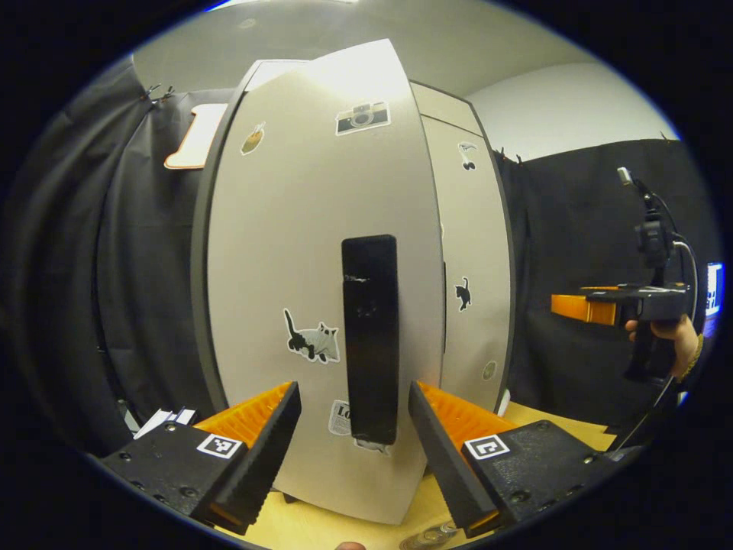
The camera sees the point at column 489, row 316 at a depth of 15in.
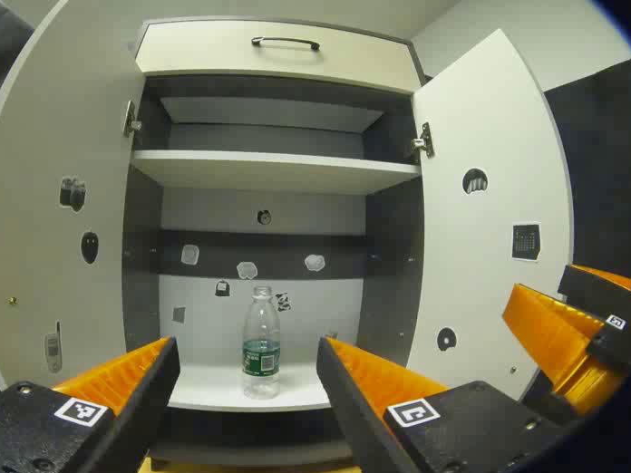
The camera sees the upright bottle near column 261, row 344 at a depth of 15in.
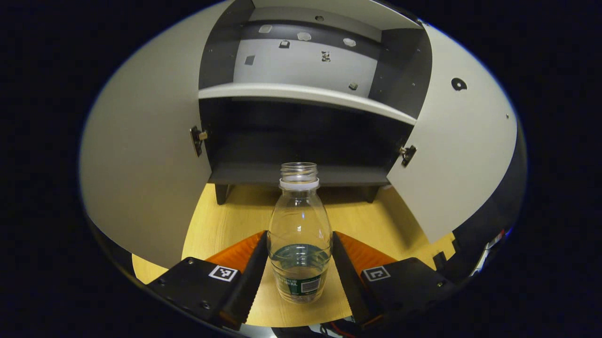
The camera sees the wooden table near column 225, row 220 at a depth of 12in.
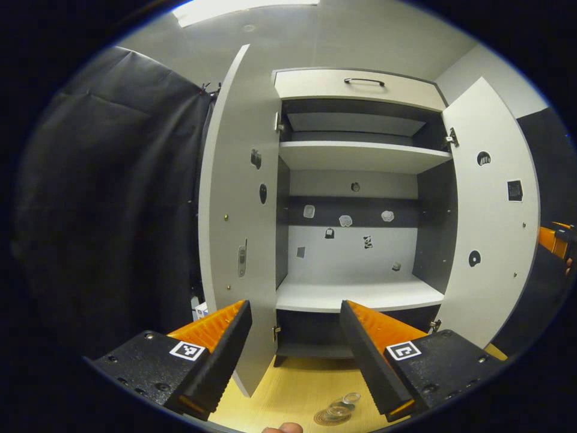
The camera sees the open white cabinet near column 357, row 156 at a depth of 19in.
